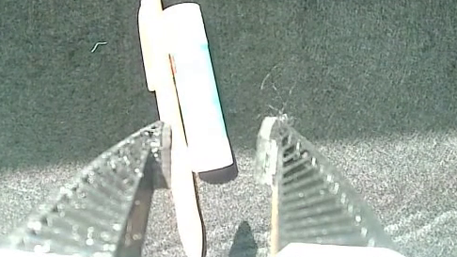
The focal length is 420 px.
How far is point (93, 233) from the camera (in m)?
0.087
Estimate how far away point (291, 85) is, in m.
0.224
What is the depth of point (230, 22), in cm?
23.1
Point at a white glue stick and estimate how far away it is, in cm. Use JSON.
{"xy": [210, 152], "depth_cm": 21.6}
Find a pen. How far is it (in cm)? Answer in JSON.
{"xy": [156, 58], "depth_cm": 22.6}
